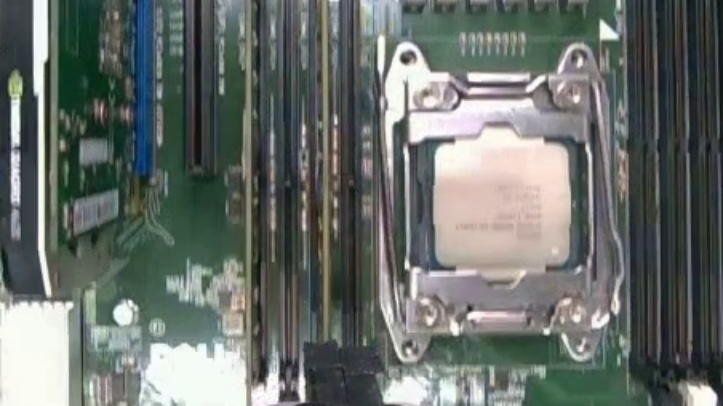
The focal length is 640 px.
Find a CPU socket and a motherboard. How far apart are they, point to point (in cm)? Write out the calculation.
CPU socket: pixel (496, 192), depth ≈ 19.9 cm
Motherboard: pixel (343, 40), depth ≈ 20.7 cm
Gap in the image plane ≈ 6.8 cm
Depth gap = 20.7 - 19.9 = 0.8 cm
Total distance = √(gap in the image plane² + depth gap²) = √(6.8² + 0.8²) = 6.8 cm
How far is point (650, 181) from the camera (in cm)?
20.3
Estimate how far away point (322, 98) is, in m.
0.206
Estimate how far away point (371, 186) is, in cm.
20.6
